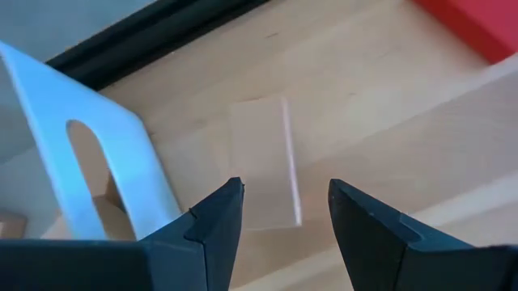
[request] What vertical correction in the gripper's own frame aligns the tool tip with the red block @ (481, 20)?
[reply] Up: 2.8 inches.
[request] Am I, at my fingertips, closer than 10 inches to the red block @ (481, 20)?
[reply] Yes.
